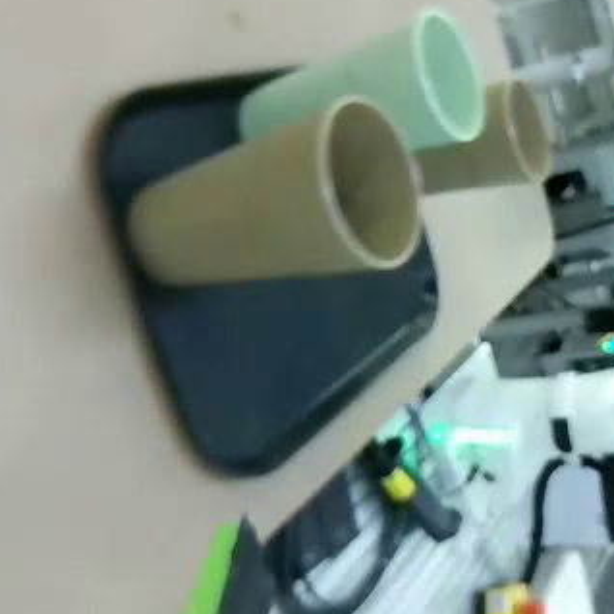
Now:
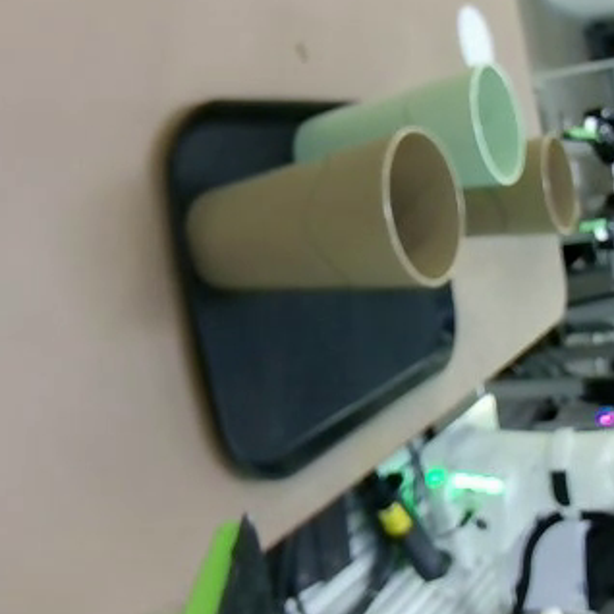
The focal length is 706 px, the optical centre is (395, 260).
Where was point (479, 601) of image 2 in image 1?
[497, 549]
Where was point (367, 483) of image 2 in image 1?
[366, 452]
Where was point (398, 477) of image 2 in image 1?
[398, 442]
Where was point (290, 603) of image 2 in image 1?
[298, 585]
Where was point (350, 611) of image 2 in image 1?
[362, 582]
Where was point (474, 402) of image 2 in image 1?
[469, 354]
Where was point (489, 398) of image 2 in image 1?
[485, 347]
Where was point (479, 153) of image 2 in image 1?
[432, 111]
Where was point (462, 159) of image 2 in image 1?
[412, 121]
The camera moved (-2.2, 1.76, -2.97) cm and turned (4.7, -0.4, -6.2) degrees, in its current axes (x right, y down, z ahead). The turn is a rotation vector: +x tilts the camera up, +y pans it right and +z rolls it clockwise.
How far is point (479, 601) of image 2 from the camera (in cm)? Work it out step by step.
Match in image 1: (497, 549)
Lens distortion: too large to triangulate
Depth ≈ 105.5 cm
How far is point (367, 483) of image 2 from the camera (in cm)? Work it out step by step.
Match in image 1: (366, 452)
Lens distortion: too large to triangulate
Depth ≈ 82.1 cm
